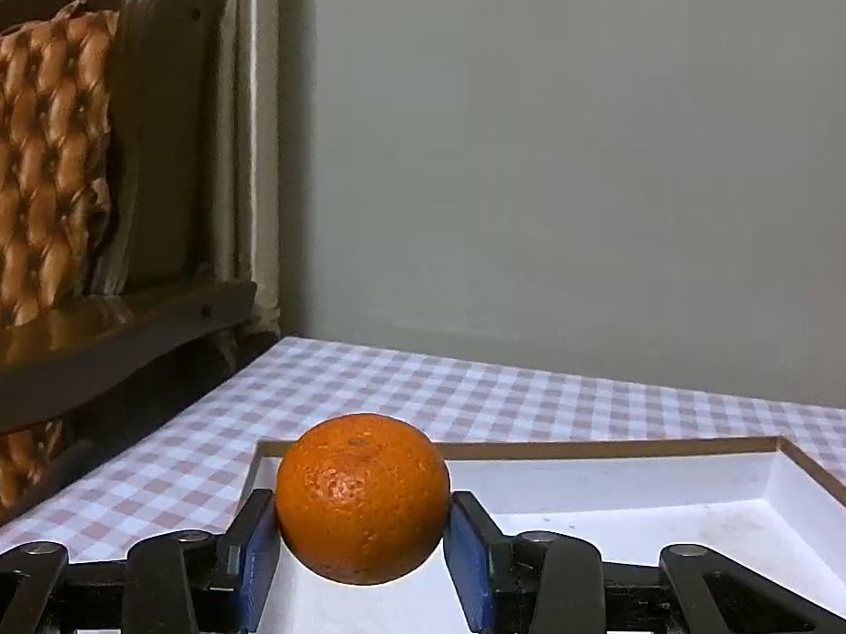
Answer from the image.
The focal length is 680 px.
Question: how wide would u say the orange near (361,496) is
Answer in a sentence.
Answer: I'd say 37 mm.

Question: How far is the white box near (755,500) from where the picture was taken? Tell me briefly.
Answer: Depth: 377 mm.

